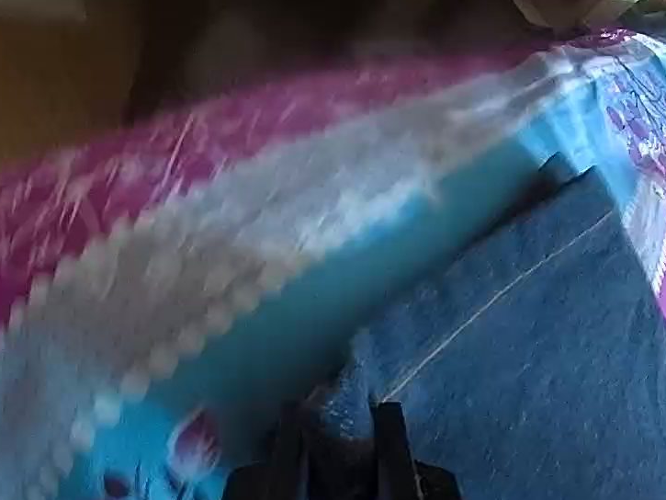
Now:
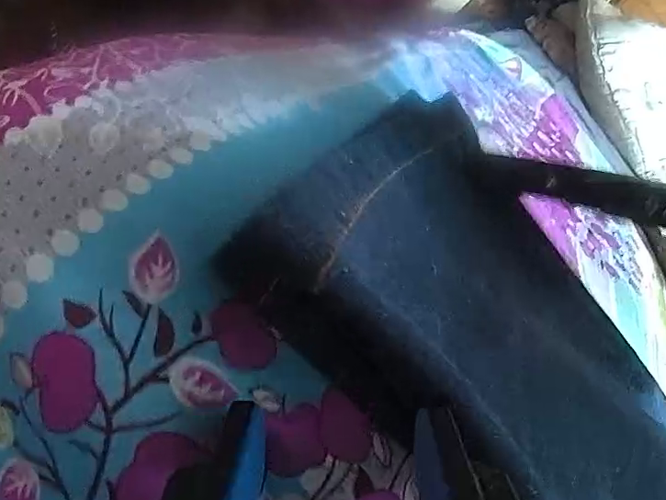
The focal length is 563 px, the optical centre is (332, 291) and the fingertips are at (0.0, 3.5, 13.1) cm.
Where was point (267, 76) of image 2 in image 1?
[380, 154]
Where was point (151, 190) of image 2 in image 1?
[203, 350]
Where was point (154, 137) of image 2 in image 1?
[219, 274]
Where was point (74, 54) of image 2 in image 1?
[158, 129]
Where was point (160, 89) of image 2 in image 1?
[240, 195]
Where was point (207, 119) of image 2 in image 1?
[287, 241]
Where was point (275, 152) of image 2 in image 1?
[363, 279]
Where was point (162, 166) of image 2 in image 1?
[221, 316]
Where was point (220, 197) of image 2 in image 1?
[282, 352]
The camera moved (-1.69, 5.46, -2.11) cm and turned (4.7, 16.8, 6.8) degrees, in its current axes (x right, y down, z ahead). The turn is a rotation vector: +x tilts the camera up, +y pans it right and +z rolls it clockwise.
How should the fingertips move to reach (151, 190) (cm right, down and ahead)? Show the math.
In image 1: (203, 350)
Lens distortion: small
With the camera's turn undone = (203, 350) rotated by (-4.7, -16.8, -6.8) degrees = (20, 435)
Shift in y = 435 − 190 = 245 px
Pixels from centre = 435 − 291 = 144 px
Depth = (focal length × move down − pixels from centre × move ahead) / shift = (563 × 5.46 − 144 × (-2.11)) / 245 = (3073.98 − (-303.84)) / 245 = 3377.82 / 245 = 13.8 cm
Right of the camera ≈ -4.7 cm
Down from the camera ≈ -2.6 cm
From the fingertips = (right, down, depth) − fingertips = (-4.7, -2.6, 13.8) − (0.0, 3.5, 13.1) = (-4.7, -6.1, 0.7) cm
If I closed now, would that point be between the fingertips? no
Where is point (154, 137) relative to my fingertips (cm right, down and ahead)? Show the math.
In image 1: (219, 274)
Lens distortion: noticeable, but triangulation still works here
With the camera's turn undone = (219, 274) rotated by (-4.7, -16.8, -6.8) degrees = (32, 347)
Shift in y = 347 − 137 = 210 px
Pixels from centre = 347 − 291 = 56 px
Depth = (focal length × move down − pixels from centre × move ahead) / shift = (563 × 5.46 − 56 × (-2.11)) / 210 = (3073.98 − (-118.16)) / 210 = 3192.14 / 210 = 15.2 cm
Right of the camera ≈ -5.1 cm
Down from the camera ≈ -4.4 cm
From the fingertips = (right, down, depth) − fingertips = (-5.1, -4.4, 15.2) − (0.0, 3.5, 13.1) = (-5.1, -7.9, 2.1) cm
If I closed now, would that point be between the fingertips? no
